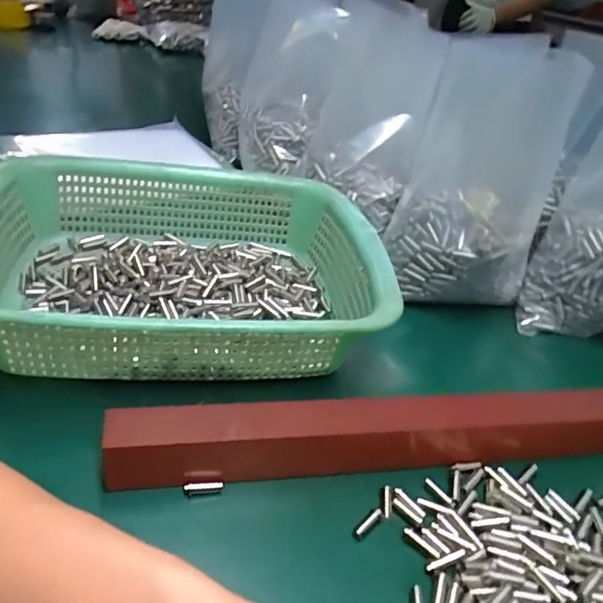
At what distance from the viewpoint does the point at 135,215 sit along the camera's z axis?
460mm

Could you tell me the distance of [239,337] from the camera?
1.038 feet

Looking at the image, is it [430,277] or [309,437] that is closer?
[309,437]

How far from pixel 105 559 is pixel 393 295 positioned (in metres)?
0.238

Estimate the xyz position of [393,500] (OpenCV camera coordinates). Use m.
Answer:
(0.053, 0.114, 0.297)

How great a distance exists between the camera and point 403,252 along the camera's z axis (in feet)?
1.508

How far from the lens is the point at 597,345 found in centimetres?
47.5

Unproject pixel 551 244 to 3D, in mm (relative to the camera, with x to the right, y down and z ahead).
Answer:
(227, -52, 474)

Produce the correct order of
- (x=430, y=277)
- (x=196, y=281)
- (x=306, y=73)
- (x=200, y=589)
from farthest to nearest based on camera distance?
(x=306, y=73), (x=430, y=277), (x=196, y=281), (x=200, y=589)

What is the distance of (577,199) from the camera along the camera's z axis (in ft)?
1.553

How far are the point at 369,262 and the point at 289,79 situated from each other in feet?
1.040

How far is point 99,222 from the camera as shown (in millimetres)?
457

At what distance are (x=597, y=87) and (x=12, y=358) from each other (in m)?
0.505

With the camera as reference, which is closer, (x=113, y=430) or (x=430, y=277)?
(x=113, y=430)

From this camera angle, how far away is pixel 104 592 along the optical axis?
0.583ft

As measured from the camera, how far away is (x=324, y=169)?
0.501 metres

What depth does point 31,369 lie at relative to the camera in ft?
1.014

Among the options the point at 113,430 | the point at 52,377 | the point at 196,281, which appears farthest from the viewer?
the point at 196,281

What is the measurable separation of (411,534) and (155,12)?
135.9 centimetres

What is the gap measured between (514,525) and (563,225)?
0.933 feet

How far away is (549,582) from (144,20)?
139.1cm

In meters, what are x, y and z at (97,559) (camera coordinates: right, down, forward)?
(-0.075, 0.095, 0.186)

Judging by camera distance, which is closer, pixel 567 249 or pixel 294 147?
pixel 567 249
